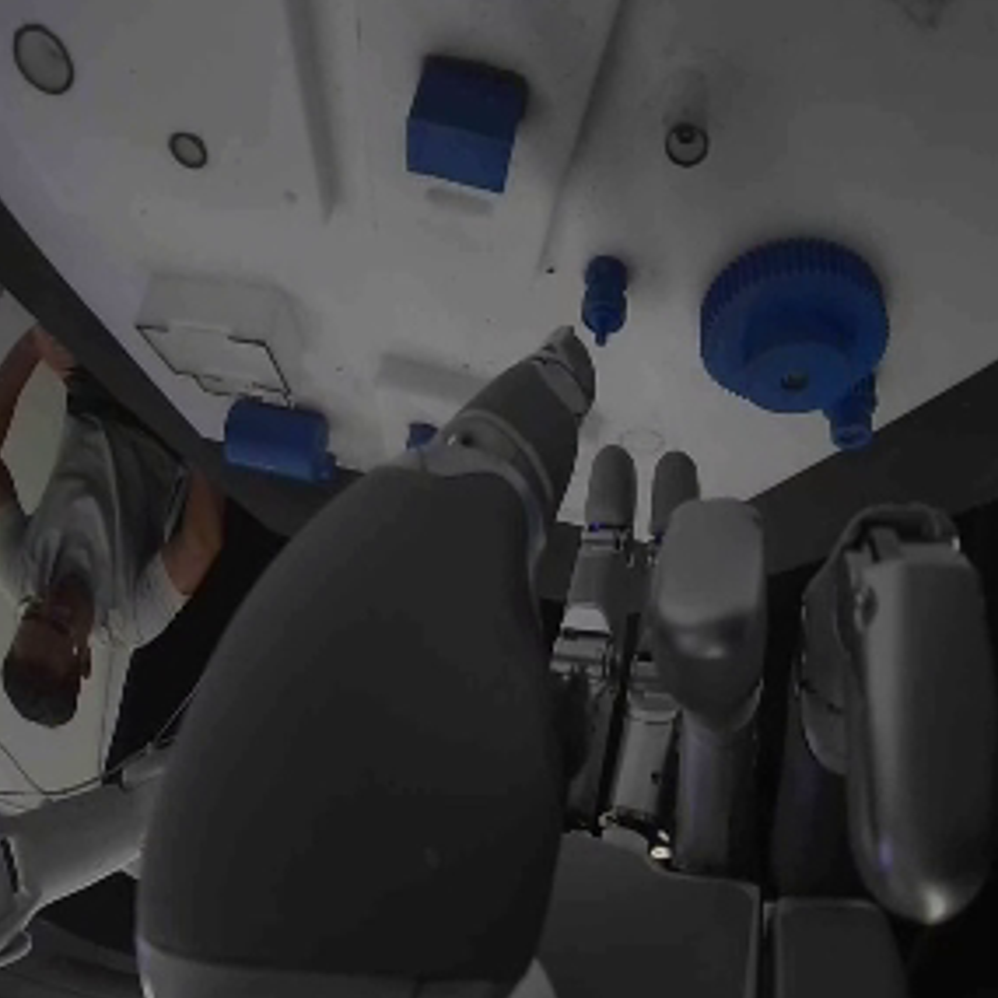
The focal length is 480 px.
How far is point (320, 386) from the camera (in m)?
0.234
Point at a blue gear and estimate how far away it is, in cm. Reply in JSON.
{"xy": [789, 323], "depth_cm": 11.1}
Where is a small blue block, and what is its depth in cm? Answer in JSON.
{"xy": [463, 127], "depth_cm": 7.8}
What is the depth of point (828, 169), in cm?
8.4
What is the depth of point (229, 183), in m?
0.109
